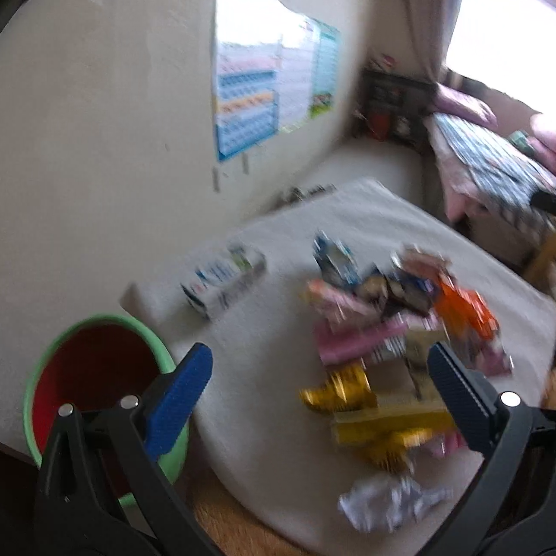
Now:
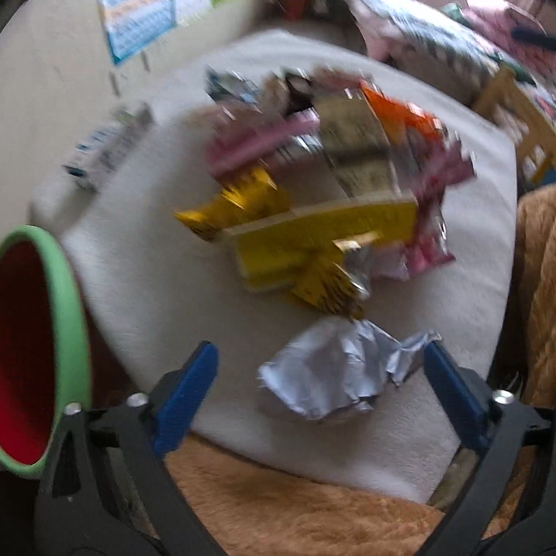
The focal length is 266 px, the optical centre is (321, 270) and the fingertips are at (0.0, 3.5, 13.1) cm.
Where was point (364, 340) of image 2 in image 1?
[405, 495]
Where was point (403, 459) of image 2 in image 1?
out of view
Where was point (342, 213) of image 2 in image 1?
[411, 416]
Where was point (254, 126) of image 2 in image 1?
[358, 324]
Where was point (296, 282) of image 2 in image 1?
[368, 448]
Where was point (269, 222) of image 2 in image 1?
[362, 417]
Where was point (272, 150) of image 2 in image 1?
[370, 351]
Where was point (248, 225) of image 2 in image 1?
[347, 415]
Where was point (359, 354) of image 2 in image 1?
[400, 502]
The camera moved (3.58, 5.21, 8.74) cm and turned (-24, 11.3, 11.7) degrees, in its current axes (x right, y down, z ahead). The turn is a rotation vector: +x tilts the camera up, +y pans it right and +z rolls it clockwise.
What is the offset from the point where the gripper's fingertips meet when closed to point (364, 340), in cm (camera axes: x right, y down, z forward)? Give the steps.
Match in image 1: (405, 495)
Lens distortion: too large to triangulate
Depth by eye ≈ 14.0 cm
Right of the camera ≈ 2.4 cm
Down from the camera ≈ 3.8 cm
Offset = (right, down, depth) - fingertips = (2.4, 3.8, 14.0) - (0.0, 3.5, 13.1) = (2.4, 0.3, 0.9) cm
Between the fingers? maybe
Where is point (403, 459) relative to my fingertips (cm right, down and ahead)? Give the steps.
Match in image 1: out of view, so can't triangulate
Depth by eye ≈ 14.8 cm
Right of the camera ≈ 5.9 cm
Down from the camera ≈ 13.4 cm
Offset = (right, down, depth) - fingertips = (5.9, 13.4, 14.8) - (0.0, 3.5, 13.1) = (5.9, 9.9, 1.7) cm
Between the fingers? no
